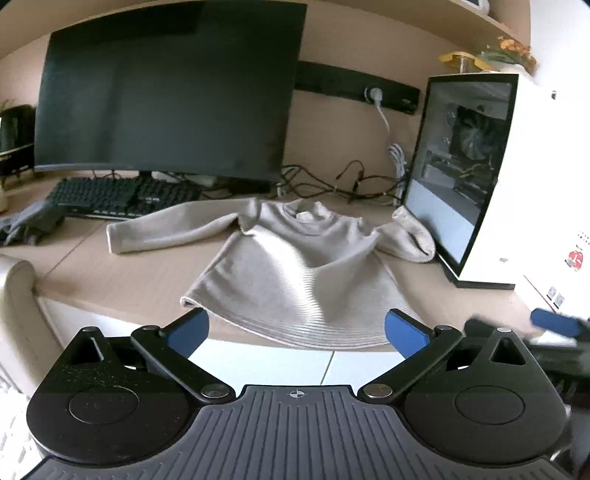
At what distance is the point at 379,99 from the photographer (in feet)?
2.069

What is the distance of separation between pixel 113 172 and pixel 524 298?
1.042 metres

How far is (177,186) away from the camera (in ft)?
1.889

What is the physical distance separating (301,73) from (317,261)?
517mm

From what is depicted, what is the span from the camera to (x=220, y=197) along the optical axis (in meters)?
0.686

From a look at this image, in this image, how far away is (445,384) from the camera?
5.8cm

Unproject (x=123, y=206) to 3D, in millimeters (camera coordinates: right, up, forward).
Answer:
(-365, 80, 503)

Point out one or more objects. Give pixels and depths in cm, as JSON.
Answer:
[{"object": "black power strip", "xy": [353, 86], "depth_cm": 65.6}, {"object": "large dark monitor", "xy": [170, 92], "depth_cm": 48.8}, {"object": "keyboard", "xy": [114, 197], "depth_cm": 51.6}, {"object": "wooden desk", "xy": [122, 273], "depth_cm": 37.3}, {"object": "white computer case", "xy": [516, 177], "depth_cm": 36.1}, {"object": "beige ribbed sweater", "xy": [295, 266], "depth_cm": 41.4}]

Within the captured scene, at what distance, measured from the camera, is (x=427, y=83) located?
59.6cm

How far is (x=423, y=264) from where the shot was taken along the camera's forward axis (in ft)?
1.765

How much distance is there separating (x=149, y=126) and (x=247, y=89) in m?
0.233

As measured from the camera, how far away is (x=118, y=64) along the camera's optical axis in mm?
439

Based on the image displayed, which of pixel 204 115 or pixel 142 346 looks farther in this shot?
pixel 204 115

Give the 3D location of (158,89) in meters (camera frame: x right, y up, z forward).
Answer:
(-0.299, 0.339, 0.482)

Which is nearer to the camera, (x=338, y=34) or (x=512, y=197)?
(x=512, y=197)

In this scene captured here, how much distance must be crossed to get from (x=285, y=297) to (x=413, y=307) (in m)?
0.209

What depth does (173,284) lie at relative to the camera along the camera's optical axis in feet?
1.238
